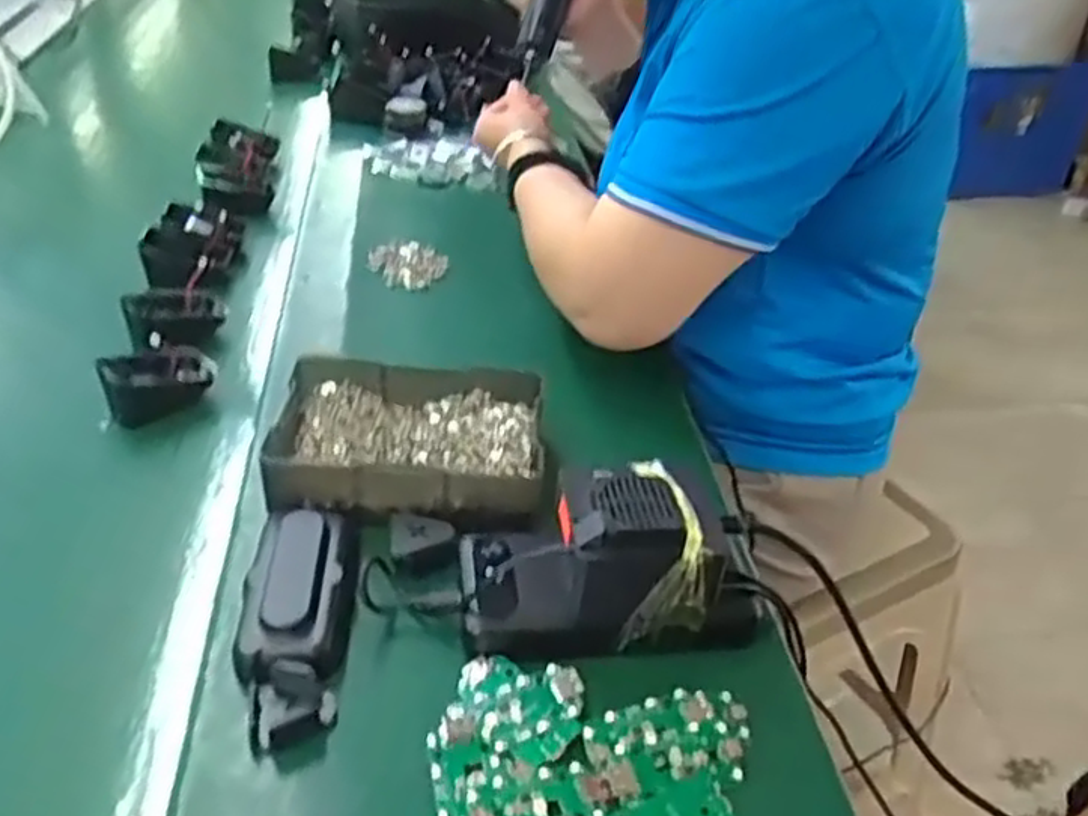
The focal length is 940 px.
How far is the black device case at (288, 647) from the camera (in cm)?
47.2
